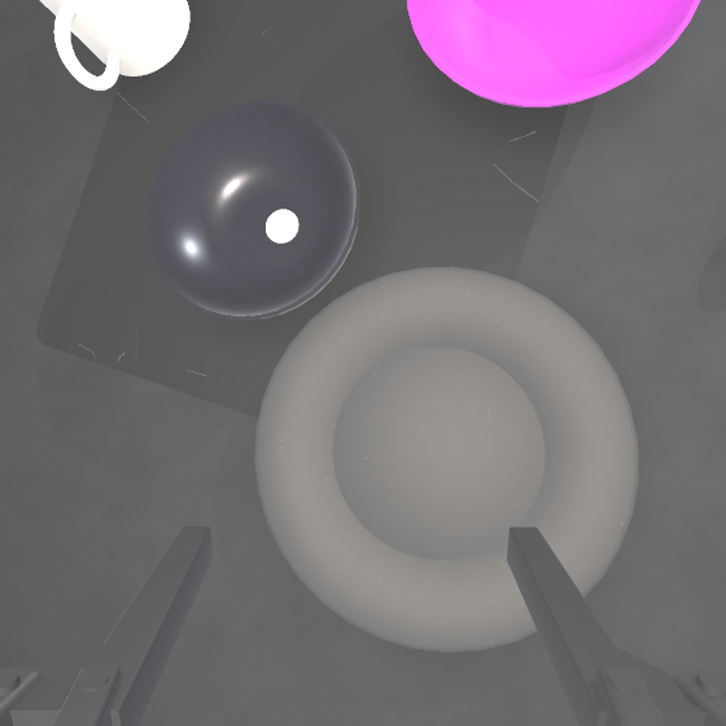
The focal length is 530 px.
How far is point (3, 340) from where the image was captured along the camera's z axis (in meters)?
0.44

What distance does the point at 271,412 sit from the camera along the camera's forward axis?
1.226ft

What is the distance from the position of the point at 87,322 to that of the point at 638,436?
0.41 m

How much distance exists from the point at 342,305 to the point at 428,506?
0.15 metres

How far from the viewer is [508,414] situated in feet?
1.16

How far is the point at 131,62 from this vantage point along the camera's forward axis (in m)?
0.43

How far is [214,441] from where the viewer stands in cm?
39.7

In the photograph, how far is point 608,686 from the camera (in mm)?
88

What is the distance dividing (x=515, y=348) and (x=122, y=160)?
0.35 meters

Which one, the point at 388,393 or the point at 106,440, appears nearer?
the point at 388,393

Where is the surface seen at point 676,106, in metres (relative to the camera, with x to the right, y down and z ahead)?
(0.210, -0.172, 0.358)

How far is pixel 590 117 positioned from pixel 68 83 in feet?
1.40

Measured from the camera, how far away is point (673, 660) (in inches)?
12.77

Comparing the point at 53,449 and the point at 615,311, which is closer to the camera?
the point at 615,311

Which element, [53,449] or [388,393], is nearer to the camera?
[388,393]

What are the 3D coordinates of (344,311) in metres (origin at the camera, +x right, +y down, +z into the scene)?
(-0.013, -0.036, 0.372)

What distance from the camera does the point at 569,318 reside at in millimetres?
340

